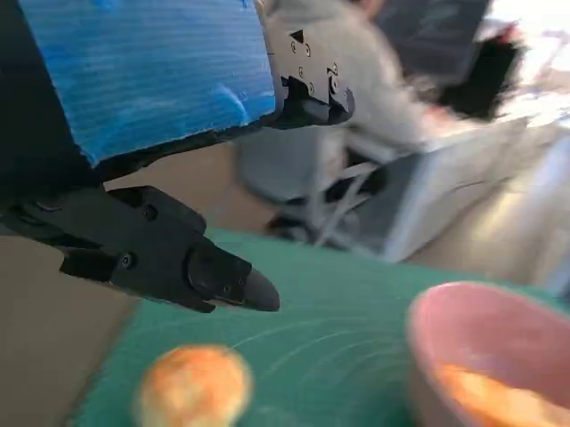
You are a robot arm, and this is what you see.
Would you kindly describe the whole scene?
A black gripper with a strip of blue tape reaches over a green surface, where there is a rounded orange and pale item and a pink container with something orange inside. The background is blurry, with grey and white shapes and a bright area on the right.
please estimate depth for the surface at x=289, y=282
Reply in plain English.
Somewhere near 41.7 cm.
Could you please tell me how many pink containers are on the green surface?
One
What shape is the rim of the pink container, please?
Its rim is rounded.
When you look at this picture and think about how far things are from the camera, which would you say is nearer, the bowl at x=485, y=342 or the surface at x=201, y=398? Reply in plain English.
Should be the surface at x=201, y=398.
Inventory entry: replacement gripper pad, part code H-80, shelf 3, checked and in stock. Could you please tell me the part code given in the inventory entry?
H-80
